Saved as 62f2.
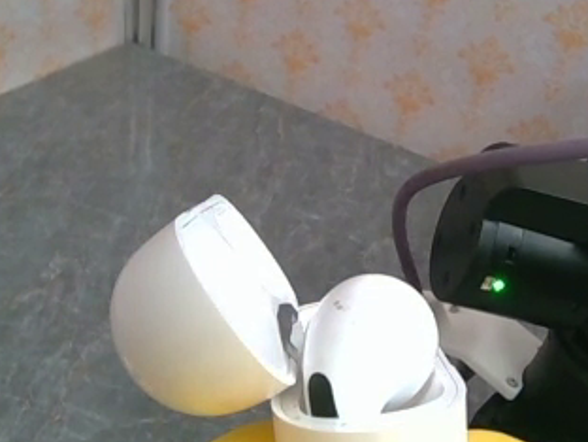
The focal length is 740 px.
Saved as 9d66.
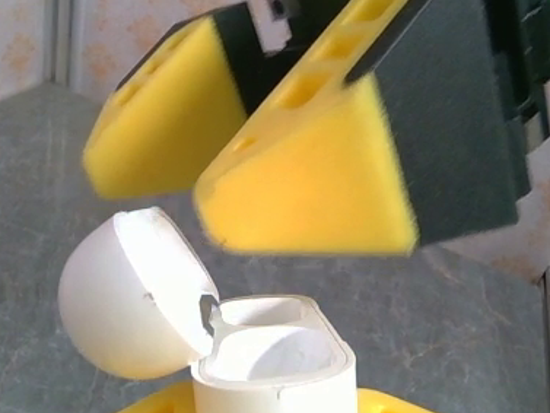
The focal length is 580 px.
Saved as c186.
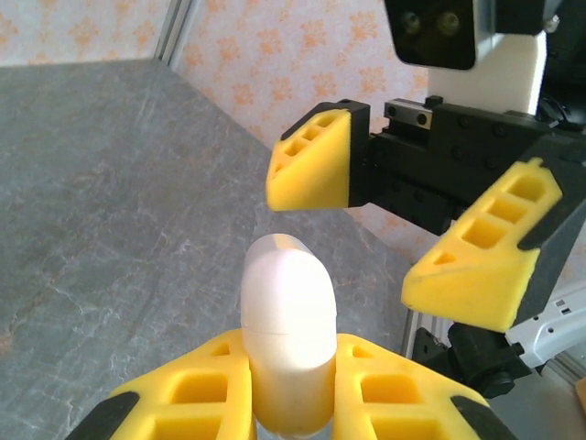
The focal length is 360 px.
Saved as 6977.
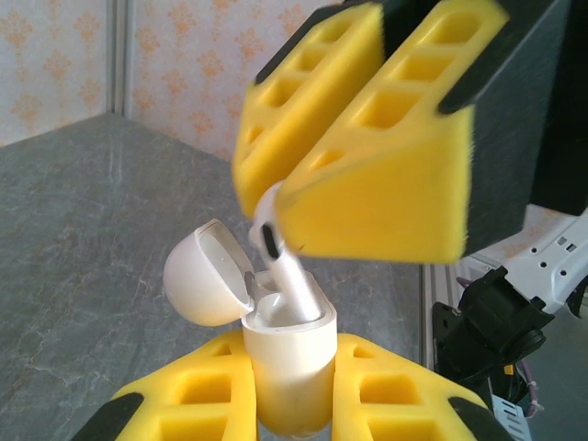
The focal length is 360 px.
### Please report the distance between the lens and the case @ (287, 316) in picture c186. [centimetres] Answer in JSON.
{"result_cm": 7.2}

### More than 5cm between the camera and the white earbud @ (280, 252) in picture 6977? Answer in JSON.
{"result": true}

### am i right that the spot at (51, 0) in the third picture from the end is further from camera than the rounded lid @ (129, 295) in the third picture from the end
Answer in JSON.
{"result": true}

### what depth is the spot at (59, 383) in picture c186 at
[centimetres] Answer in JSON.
{"result_cm": 29.2}

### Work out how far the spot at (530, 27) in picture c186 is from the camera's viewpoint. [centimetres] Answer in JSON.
{"result_cm": 13.1}

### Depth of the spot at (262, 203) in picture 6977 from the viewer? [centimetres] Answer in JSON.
{"result_cm": 7.7}

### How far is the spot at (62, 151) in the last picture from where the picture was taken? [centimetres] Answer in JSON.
{"result_cm": 60.4}

